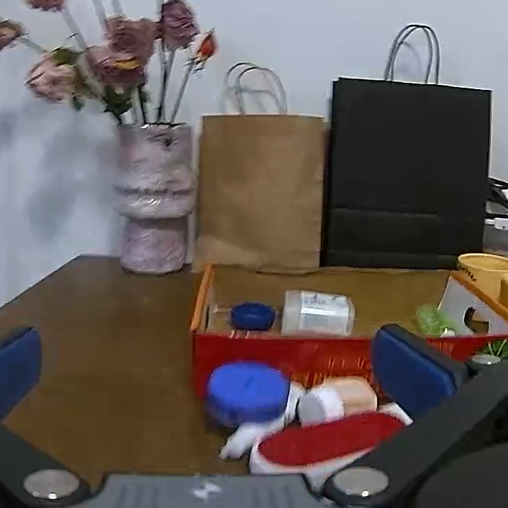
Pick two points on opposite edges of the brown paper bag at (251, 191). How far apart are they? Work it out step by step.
Actual size ≈ 20.5 cm
Endpoints: (198, 188), (322, 195)
Size in the image = √((322 - 198)² + (195 - 188)²) = 124 px
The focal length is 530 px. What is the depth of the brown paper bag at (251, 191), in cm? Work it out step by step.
Depth = focal length · actual size / size in the image = 530 · 20.5 / 124 = 87.6 cm
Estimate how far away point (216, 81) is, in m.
0.892
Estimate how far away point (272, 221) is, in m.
0.833
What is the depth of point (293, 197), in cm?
82.6
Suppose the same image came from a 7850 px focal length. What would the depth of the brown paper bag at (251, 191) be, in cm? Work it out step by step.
Depth = focal length · actual size / size in the image = 7850 · 20.5 / 124 = 1297.8 cm
